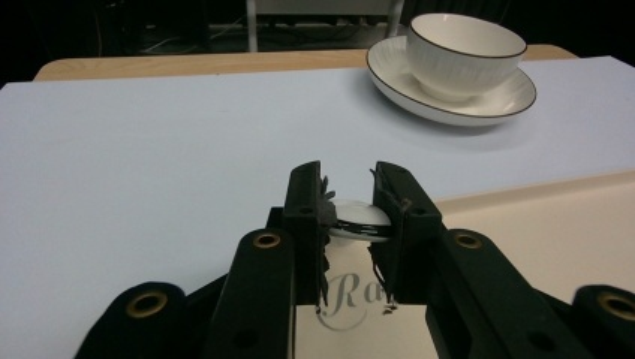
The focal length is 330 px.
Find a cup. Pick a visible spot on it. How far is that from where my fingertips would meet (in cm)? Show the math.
Where the fingertips would meet: pixel (345, 201), depth ≈ 11.4 cm
Cup: pixel (453, 51), depth ≈ 28.6 cm
Ahead = object depth - fingertip depth = 28.6 - 11.4 = 17.2 cm
Right of the fingertips ≈ 11.0 cm
Down from the fingertips ≈ -12.1 cm
Total distance = √(ahead² + right² + down²) = √(17.2² + 11.0² + (-12.1)²) = 23.7 cm
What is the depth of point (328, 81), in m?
0.376
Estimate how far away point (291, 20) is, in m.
2.066
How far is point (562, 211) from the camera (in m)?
0.254
